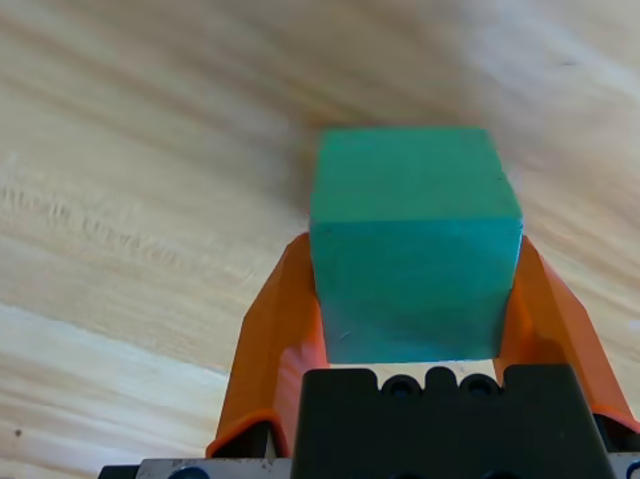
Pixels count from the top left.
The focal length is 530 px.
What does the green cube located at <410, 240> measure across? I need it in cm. about 4.1cm
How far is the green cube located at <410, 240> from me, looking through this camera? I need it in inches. about 4.0in
